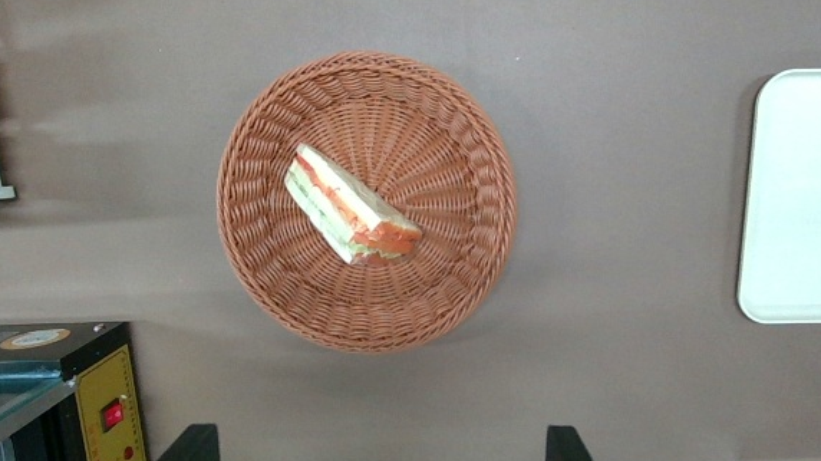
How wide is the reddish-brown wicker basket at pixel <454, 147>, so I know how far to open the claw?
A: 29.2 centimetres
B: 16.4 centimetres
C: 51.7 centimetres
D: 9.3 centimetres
A
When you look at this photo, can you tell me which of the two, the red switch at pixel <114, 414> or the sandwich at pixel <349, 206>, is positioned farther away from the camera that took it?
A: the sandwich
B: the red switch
B
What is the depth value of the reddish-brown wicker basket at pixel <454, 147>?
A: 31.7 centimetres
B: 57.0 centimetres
B
